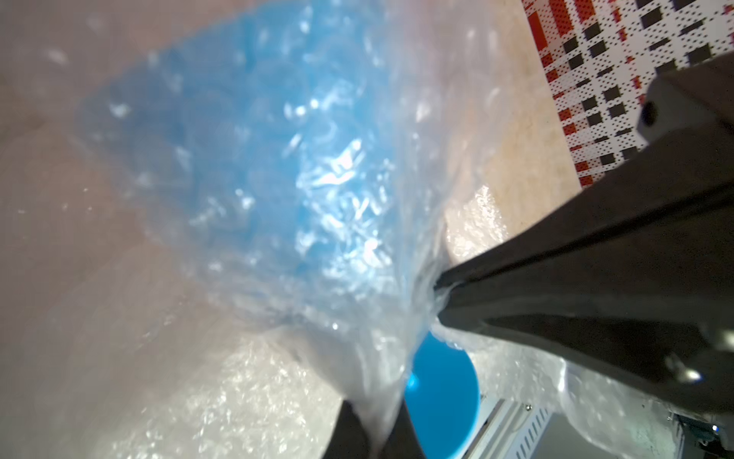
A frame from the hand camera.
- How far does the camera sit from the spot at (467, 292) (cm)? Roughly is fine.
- 9 cm.
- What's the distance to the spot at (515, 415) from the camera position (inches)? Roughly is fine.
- 13 in.
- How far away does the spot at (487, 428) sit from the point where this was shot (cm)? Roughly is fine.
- 30 cm.
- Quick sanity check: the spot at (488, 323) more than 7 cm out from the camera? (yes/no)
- Yes.
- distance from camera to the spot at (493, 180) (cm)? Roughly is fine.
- 36 cm.
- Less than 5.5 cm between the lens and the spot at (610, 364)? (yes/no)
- No.
